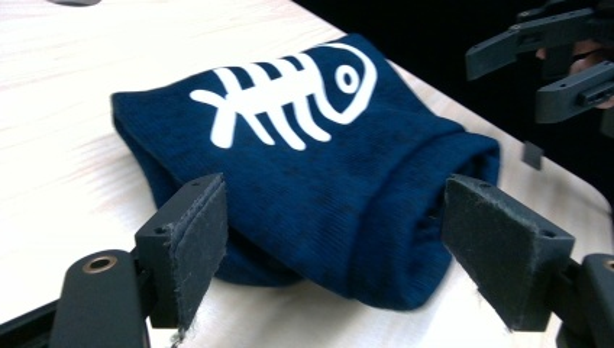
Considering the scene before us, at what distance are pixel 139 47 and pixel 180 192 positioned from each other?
24.2 centimetres

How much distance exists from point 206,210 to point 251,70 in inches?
4.99

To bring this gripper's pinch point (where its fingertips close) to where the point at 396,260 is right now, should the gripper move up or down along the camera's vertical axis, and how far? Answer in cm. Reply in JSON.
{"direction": "down", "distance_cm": 2.9}

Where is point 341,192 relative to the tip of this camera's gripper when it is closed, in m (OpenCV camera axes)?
(0.006, 0.002, 0.037)

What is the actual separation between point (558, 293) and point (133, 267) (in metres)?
0.088

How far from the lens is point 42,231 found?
0.149 m

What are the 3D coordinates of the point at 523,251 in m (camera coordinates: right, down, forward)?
(0.048, 0.017, 0.069)

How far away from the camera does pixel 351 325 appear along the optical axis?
161 mm

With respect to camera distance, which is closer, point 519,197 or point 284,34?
point 519,197

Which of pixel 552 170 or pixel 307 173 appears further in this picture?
pixel 552 170

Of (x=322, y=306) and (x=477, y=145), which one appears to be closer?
(x=322, y=306)

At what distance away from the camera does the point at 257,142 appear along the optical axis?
16.5 cm

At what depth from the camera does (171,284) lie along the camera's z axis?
0.067m

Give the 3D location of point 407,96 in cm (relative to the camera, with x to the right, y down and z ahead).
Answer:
(8.2, -6.2, 25.2)

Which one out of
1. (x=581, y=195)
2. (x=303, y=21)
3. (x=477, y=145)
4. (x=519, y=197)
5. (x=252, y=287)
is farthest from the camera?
(x=303, y=21)

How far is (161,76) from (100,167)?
0.336 ft

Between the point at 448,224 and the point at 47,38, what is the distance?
0.309 metres

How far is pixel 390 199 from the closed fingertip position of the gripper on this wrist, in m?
0.047

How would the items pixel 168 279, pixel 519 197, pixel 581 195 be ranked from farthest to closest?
pixel 581 195, pixel 519 197, pixel 168 279

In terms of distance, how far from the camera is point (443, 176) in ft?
0.543

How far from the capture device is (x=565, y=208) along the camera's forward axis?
0.290m

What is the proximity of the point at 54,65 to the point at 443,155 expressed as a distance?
273 millimetres

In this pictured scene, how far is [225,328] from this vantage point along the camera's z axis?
0.472ft

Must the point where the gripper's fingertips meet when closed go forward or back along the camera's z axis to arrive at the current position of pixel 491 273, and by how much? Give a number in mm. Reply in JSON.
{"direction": "back", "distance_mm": 34}

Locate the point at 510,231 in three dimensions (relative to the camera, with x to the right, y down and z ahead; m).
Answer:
(0.047, 0.013, 0.072)

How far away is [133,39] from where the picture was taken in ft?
0.894

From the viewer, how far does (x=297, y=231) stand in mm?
133
